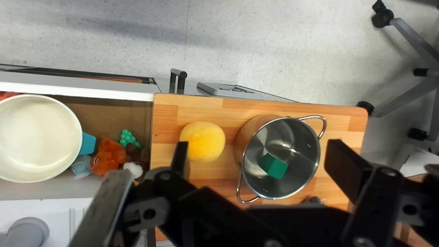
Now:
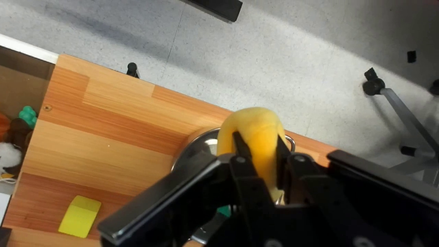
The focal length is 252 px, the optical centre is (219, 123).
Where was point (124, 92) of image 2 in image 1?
[203, 110]
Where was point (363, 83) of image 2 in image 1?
[372, 17]
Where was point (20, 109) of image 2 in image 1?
[120, 133]
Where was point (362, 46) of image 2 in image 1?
out of view
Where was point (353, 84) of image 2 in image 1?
[362, 20]
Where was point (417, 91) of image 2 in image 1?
[426, 10]
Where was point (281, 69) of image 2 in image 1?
[291, 23]
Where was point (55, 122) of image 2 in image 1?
[162, 142]
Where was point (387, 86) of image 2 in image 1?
[395, 16]
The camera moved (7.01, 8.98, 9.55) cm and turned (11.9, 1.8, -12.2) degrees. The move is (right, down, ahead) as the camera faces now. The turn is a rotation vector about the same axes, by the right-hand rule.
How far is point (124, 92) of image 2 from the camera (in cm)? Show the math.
In image 1: (203, 110)
Lens distortion: small
With the camera's turn undone = (203, 110) rotated by (-11.9, -1.8, 12.2) degrees = (192, 158)
Parallax in x = 192 − 124 = 68 px
Pixels from centre = 192 − 219 = -27 px
Depth = (focal length × move right − pixels from centre × move ahead) ÷ parallax = (252 × 7.01 − (-27) × 9.55) ÷ 68 = (1766.52 − (-257.85)) ÷ 68 = 2024.37 ÷ 68 = 29.8 cm
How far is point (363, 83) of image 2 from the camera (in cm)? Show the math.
In image 1: (372, 17)
Lens distortion: small
With the camera's turn undone = (372, 17) rotated by (-11.9, -1.8, 12.2) degrees = (367, 106)
Parallax in y = 106 − 83 = 23 px
Pixels from centre = 106 − 123 = -17 px
Depth = (focal length × move down − pixels from centre × move ahead) ÷ parallax = (252 × 8.98 − (-17) × 9.55) ÷ 23 = (2262.96 − (-162.35)) ÷ 23 = 2425.31 ÷ 23 = 105.4 cm
